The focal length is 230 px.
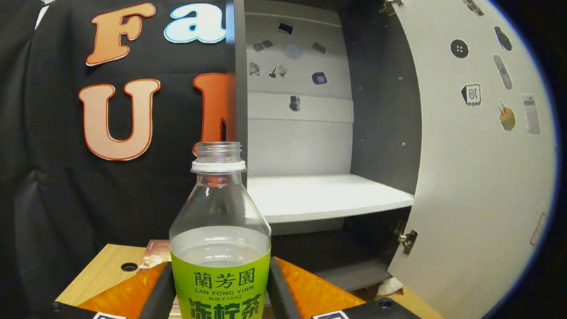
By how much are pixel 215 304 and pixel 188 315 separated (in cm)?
2.9

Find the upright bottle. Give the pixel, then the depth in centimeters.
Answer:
(221, 256), 9.9 centimeters

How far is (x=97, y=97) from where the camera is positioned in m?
0.544

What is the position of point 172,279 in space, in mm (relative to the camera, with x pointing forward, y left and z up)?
(108, 63, -86)

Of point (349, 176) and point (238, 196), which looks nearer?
point (238, 196)

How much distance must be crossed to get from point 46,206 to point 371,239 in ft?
3.653

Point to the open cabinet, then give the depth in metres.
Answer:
[326,116], 0.612 metres

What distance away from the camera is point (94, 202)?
59.7 centimetres

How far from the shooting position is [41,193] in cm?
44.8

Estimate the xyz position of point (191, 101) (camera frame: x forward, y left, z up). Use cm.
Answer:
(64.5, 28.3, 21.4)

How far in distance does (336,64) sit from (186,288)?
0.697 m

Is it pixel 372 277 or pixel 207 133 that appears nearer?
pixel 372 277

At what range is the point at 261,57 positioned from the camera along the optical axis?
1.834 ft

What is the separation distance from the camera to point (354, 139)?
635mm

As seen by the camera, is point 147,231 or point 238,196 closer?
point 238,196

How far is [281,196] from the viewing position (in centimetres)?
39.2

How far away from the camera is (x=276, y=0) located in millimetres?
547

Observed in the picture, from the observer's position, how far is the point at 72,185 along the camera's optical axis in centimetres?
57.0

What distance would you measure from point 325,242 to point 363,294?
8.52 inches
